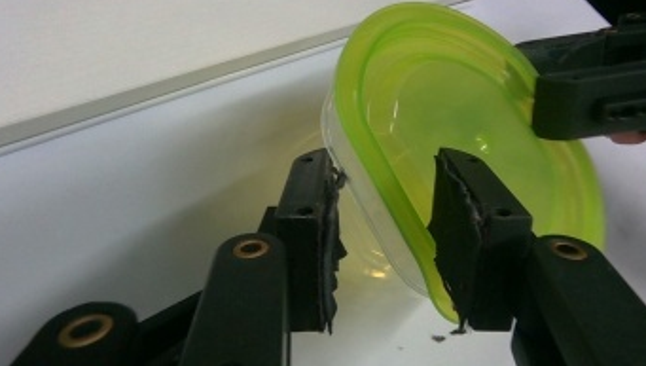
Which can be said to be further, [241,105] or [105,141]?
[241,105]

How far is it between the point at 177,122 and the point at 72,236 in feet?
0.177

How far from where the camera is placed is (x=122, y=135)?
0.149m

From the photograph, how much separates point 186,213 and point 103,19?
3.04 inches

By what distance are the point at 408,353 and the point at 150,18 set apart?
16.0 centimetres

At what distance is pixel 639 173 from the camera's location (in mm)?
283

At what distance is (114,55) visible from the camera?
147mm

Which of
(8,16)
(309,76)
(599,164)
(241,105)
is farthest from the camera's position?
(599,164)

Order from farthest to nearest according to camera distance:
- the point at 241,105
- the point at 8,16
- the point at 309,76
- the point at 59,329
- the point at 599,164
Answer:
the point at 599,164 → the point at 309,76 → the point at 241,105 → the point at 8,16 → the point at 59,329

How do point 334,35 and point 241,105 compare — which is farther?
point 334,35

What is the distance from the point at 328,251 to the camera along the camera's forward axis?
84 millimetres

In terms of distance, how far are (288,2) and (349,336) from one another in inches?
6.02

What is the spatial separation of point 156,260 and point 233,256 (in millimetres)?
75

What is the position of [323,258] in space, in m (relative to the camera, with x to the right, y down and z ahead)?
(0.000, 0.015, 0.081)

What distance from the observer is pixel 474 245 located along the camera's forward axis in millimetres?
76

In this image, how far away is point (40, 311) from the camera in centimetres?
11.6

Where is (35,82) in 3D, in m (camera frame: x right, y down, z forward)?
(-0.089, -0.031, 0.131)

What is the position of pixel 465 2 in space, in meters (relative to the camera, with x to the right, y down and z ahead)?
(0.107, -0.136, 0.299)

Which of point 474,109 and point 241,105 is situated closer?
point 474,109

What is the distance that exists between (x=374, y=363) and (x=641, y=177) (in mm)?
260

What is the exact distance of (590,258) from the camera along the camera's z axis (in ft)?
0.217

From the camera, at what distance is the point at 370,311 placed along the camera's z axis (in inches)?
6.02

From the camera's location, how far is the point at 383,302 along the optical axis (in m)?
0.157
